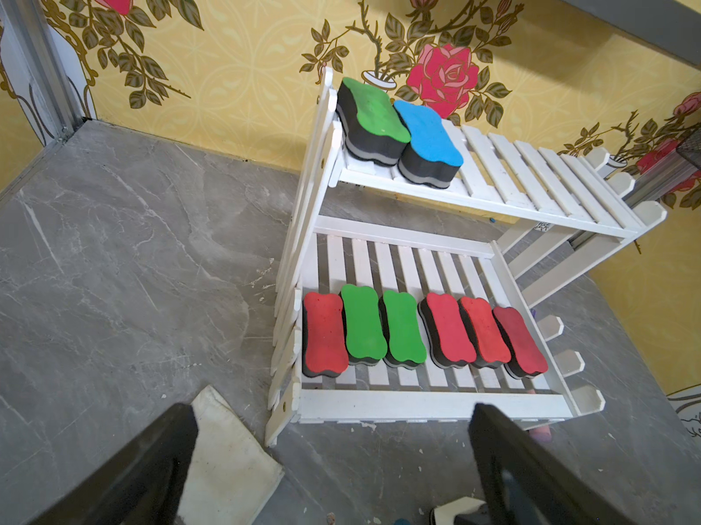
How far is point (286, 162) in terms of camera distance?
62.2 cm

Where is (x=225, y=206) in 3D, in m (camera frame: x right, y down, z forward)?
(-0.219, -0.092, 0.495)

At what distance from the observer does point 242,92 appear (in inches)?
20.07

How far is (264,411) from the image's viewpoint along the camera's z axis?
0.345 metres

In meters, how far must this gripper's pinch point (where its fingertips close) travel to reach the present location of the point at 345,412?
0.153

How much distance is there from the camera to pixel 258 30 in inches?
17.45

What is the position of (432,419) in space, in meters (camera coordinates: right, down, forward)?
(0.069, 0.126, 0.262)

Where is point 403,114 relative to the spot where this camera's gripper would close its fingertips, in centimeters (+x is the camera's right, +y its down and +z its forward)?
(4.4, -14.7, 11.3)

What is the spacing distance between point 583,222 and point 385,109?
0.188 metres

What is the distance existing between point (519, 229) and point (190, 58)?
1.848 ft

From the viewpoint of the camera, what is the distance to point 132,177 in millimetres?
460

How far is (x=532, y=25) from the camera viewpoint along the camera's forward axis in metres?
0.474

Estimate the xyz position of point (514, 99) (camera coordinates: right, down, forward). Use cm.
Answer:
(30.2, -28.5, 56.3)

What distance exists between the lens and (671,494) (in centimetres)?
47.2

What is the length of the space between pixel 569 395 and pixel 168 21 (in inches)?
27.47

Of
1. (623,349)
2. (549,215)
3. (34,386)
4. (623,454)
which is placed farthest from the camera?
(623,349)

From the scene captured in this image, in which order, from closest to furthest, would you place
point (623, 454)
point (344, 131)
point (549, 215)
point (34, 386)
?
point (344, 131) < point (549, 215) < point (34, 386) < point (623, 454)

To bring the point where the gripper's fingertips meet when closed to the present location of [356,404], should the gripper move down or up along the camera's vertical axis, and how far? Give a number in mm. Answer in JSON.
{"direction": "down", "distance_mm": 60}

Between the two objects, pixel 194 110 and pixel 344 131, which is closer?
pixel 344 131

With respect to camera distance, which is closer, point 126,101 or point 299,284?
point 299,284

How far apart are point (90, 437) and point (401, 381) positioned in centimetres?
31.1

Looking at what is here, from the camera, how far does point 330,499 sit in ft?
1.050

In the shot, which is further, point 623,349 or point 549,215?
point 623,349

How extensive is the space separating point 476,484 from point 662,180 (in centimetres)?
74.5

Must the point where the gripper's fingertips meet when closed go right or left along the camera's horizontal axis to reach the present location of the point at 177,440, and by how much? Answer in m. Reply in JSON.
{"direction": "left", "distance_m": 0.044}

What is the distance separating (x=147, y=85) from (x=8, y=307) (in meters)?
0.389

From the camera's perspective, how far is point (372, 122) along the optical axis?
182 millimetres
